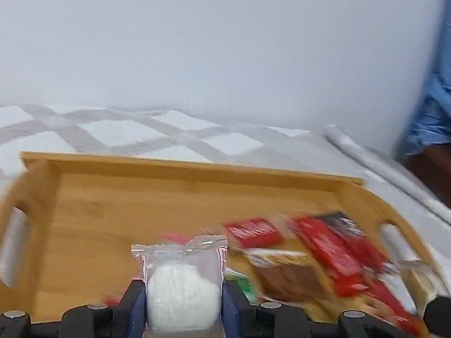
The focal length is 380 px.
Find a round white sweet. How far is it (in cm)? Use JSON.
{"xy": [182, 300], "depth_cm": 13.8}
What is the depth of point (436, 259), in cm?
36.5
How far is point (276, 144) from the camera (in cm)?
55.1
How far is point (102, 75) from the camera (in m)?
0.565
